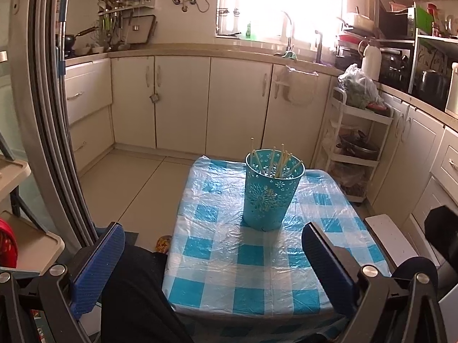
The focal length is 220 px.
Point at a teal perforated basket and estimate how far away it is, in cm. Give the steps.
Location: (267, 198)
Opposite edges: (245, 182), (291, 201)
Size in the image = √((291 - 245)² + (201 - 182)²) = 50 px
True size ≈ 10.8 cm
Distance from the camera = focal length · true size / size in the image = 220 · 10.8 / 50 = 47.5 cm
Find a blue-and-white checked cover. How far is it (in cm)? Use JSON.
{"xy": [242, 287], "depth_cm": 35.6}
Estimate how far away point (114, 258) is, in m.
0.093
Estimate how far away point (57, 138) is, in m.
0.359
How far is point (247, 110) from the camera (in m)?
1.323
